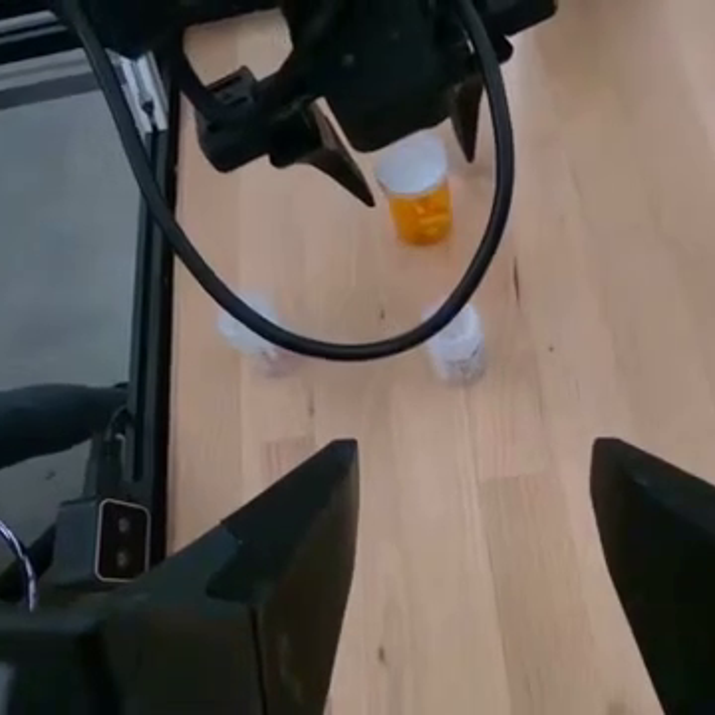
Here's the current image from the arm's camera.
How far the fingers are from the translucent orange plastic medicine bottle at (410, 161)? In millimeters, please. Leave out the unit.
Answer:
296
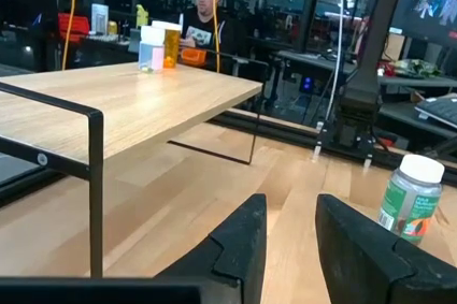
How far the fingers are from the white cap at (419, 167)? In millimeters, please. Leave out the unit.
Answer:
400
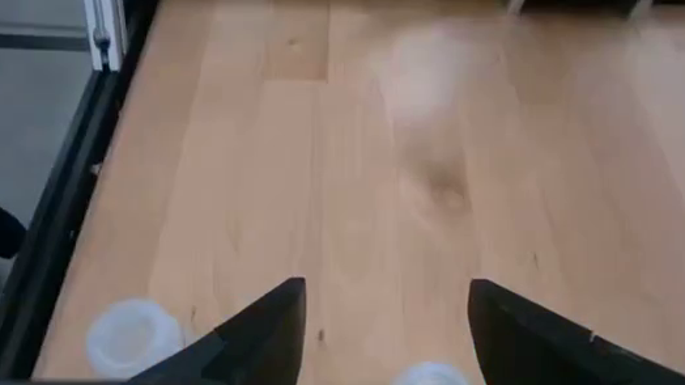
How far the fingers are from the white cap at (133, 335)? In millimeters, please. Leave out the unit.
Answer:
108
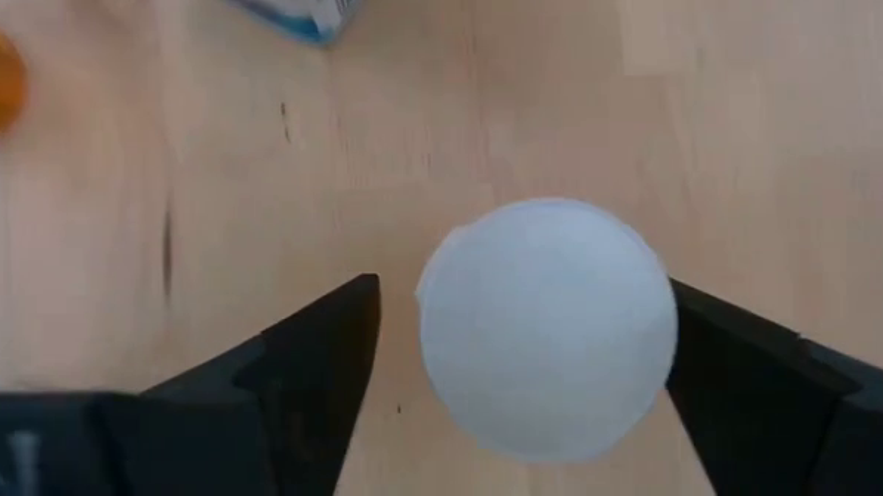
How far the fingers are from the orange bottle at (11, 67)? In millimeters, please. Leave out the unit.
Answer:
153
